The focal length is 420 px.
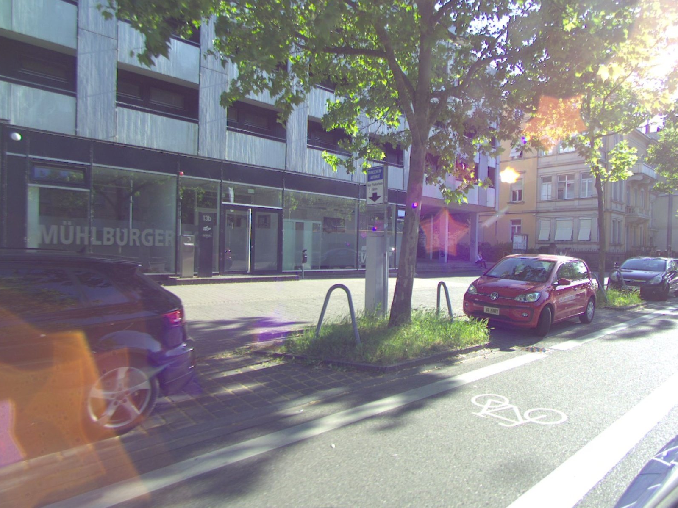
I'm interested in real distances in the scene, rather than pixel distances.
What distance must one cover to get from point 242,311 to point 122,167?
6416 millimetres

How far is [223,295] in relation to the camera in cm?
1082

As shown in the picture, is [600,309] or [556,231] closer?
[600,309]

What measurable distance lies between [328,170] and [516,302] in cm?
1334

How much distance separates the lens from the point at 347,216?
23259 millimetres

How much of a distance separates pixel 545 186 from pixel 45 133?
40.9 meters

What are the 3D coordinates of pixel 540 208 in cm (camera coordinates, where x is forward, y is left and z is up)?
(4065, -1920, 423)

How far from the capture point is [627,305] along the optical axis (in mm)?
11967

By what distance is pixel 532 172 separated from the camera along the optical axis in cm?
4121

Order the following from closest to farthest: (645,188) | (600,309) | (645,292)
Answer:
(600,309) < (645,292) < (645,188)

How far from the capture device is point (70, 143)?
1107cm

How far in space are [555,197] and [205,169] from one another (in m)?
36.0

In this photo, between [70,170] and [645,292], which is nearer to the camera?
[70,170]

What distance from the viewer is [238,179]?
14464 millimetres

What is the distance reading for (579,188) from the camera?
1509 inches

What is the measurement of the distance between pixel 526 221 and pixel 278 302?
37401 mm

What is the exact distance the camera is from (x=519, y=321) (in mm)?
7906

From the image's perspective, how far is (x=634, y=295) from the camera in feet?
43.6

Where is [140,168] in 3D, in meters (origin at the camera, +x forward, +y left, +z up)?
(12.30, 5.89, 2.43)

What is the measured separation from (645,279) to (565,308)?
27.6ft

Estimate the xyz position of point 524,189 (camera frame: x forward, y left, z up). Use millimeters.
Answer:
(41708, -18188, 6079)

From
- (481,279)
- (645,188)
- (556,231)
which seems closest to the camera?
(481,279)

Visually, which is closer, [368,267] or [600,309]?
[368,267]
